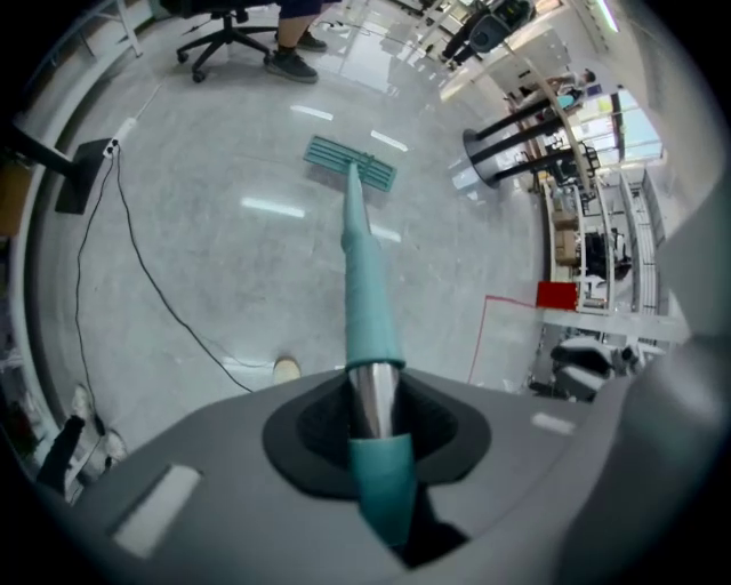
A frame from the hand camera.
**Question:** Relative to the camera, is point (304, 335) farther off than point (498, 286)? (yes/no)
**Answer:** no

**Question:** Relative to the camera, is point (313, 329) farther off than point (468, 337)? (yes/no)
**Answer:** no

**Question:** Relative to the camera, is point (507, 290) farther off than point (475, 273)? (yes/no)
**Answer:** yes

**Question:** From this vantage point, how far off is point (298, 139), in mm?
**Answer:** about 531 millimetres

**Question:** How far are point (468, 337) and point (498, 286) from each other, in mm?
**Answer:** about 514 millimetres

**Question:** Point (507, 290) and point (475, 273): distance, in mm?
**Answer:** about 564 millimetres

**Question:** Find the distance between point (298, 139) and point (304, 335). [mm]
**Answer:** about 768 millimetres

